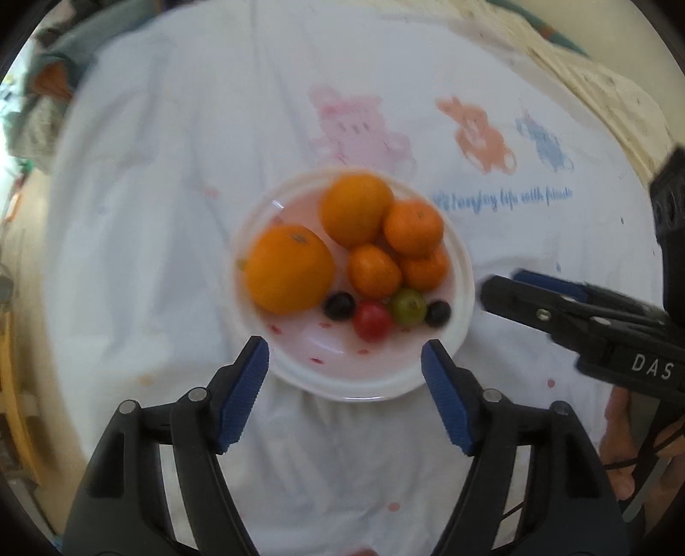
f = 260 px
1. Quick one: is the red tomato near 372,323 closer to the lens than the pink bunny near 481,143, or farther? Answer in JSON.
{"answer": "closer"}
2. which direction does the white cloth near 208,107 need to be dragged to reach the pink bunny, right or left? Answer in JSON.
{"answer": "right"}
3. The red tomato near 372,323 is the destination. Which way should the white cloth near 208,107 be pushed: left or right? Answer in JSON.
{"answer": "right"}
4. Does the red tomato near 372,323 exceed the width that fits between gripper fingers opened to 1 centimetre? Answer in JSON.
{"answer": true}
